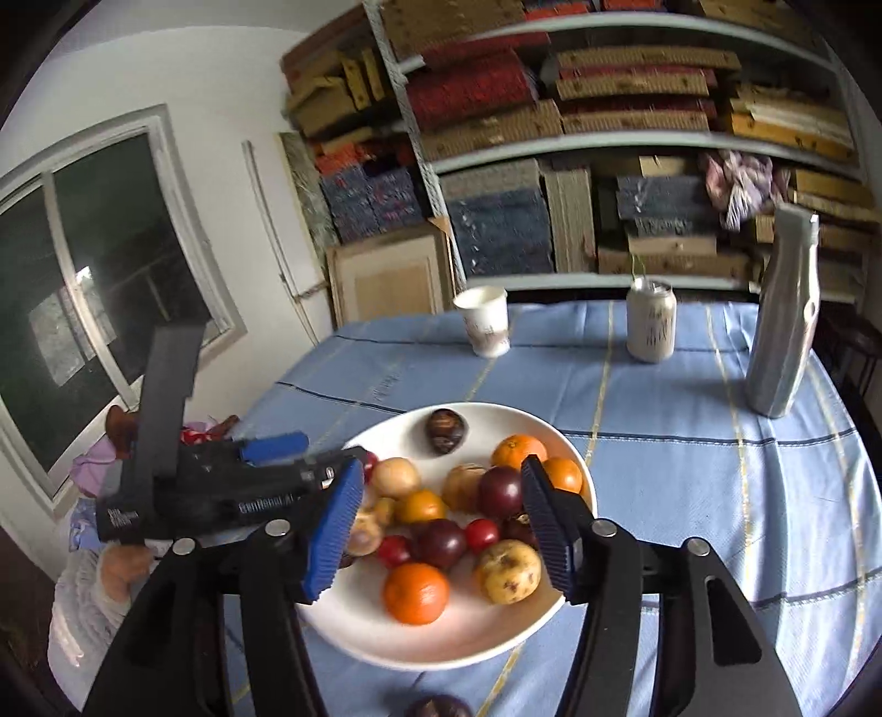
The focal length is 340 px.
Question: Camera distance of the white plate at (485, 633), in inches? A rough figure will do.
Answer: Maybe 7 in.

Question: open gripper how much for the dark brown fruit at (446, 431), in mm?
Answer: It's about 40 mm across.

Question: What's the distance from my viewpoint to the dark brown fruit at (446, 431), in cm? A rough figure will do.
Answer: That's 32 cm.

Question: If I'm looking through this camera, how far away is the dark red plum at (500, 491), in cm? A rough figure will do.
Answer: I'd estimate 22 cm.

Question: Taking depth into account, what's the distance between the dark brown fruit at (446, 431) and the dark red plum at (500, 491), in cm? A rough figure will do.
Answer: I get 11 cm.

